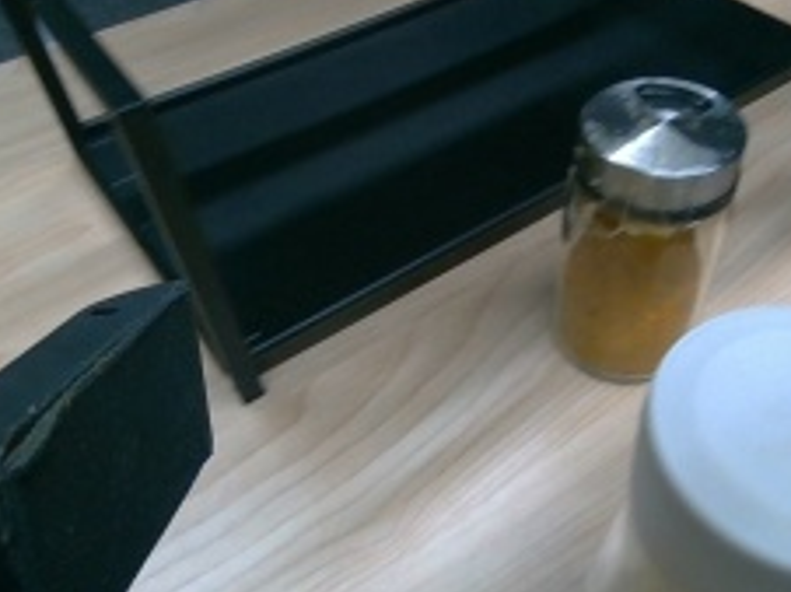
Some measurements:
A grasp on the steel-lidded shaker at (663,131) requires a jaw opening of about 5 centimeters.
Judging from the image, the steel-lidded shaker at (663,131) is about 11 centimeters long.
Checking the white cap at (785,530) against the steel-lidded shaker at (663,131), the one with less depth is the white cap.
